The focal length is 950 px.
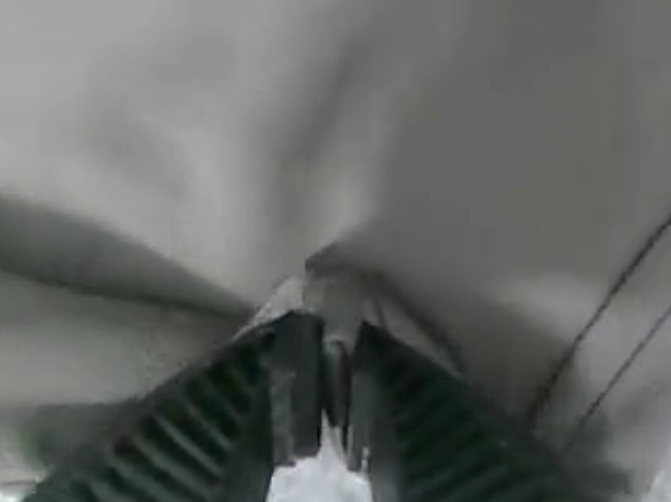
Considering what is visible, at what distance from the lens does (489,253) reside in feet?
0.412

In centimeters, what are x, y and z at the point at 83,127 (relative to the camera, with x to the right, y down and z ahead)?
(-3.3, -1.6, 12.7)

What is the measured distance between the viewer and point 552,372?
138 mm

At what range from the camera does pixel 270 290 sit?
140 millimetres

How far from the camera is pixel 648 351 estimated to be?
0.128 m

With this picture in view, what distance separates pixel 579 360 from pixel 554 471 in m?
0.036

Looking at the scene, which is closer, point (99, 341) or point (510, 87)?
point (510, 87)

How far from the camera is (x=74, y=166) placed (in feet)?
0.430

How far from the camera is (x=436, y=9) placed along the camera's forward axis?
0.108m

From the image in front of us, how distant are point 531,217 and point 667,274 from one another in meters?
0.019

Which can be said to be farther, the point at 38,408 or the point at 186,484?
the point at 38,408

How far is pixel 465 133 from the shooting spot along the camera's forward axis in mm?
116

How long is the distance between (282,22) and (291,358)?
0.043 meters

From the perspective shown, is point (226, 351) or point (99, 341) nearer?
point (226, 351)

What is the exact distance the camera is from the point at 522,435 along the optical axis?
10.7 cm

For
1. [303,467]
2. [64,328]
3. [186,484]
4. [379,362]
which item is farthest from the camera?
[303,467]

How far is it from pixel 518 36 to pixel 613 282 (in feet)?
0.123

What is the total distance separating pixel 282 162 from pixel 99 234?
0.103 feet

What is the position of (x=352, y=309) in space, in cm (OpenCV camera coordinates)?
(0.2, 0.8, 13.2)

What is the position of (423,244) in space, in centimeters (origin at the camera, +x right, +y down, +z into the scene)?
(1.2, -0.1, 12.7)

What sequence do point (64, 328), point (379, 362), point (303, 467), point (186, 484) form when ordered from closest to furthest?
1. point (186, 484)
2. point (379, 362)
3. point (64, 328)
4. point (303, 467)

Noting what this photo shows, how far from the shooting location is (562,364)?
137 mm

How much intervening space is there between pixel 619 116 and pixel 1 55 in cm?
7.8
